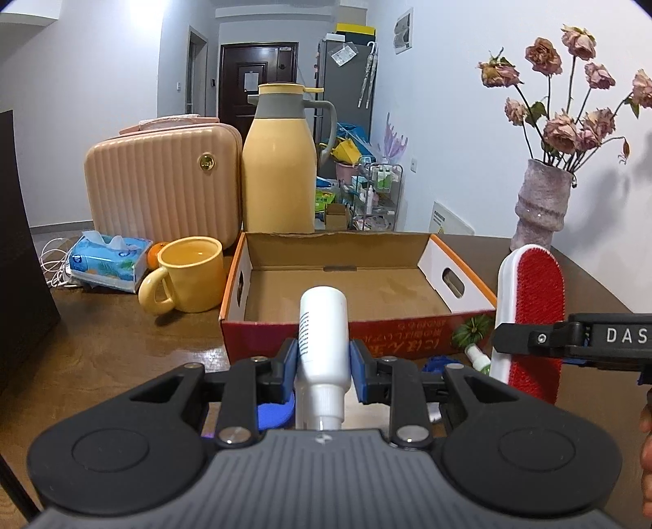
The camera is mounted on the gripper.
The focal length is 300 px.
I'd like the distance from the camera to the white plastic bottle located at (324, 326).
The camera is 0.154 m from the white plastic bottle located at (324, 326).

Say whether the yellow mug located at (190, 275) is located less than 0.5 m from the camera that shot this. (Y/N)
Y

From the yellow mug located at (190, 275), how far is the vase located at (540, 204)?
Somewhere around 0.701 m.

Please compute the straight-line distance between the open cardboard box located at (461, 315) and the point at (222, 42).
Looks like 4.946 m.

